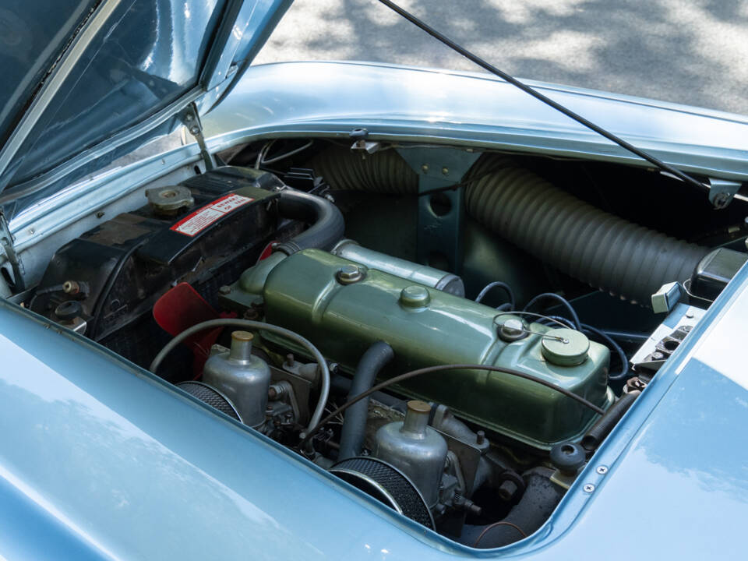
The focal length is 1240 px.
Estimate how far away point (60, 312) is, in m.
1.565
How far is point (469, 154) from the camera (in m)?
1.951
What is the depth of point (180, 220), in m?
1.723
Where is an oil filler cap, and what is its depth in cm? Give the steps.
Pixel: (565, 347)
Endpoints: (542, 345), (589, 349)
Apparent span = √((589 − 542)² + (349 − 345)²) = 47 px
Physical span ≈ 5.8 cm
Depth = focal length × physical span ÷ apparent span = 1240 × 5.8 ÷ 47 = 153.0 cm
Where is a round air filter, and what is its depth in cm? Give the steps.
Pixel: (385, 486)
Endpoints: (342, 460), (433, 518)
Apparent span = √((433 − 342)² + (518 − 460)²) = 108 px
Physical span ≈ 11.6 cm
Depth = focal length × physical span ÷ apparent span = 1240 × 11.6 ÷ 108 = 133.2 cm
